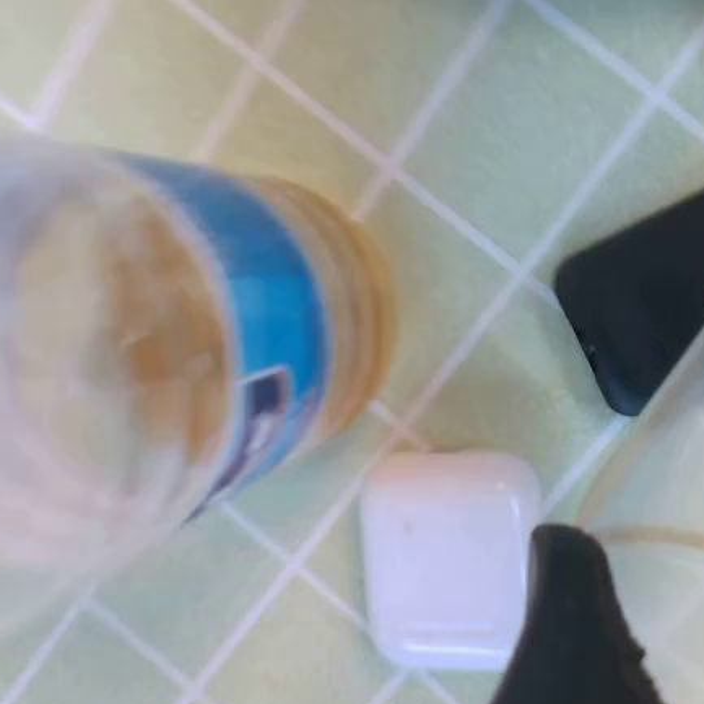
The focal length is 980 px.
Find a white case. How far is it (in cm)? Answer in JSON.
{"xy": [449, 558], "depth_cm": 22.6}
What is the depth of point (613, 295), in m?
0.215
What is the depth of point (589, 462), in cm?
23.4
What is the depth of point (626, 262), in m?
0.214
